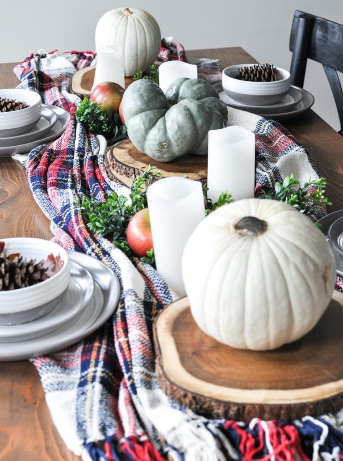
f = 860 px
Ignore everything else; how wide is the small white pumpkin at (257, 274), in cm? Close to 19.6 cm.
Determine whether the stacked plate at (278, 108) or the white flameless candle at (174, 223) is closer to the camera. That would be the white flameless candle.
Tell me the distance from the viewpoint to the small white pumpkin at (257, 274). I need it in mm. Somewhere near 1098 mm.
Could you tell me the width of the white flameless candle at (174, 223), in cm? Probably around 7.0 cm.
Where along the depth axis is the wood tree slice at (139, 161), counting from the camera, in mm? The wood tree slice at (139, 161) sits about 1646 mm away.
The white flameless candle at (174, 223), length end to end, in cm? It's 16.7 cm long.
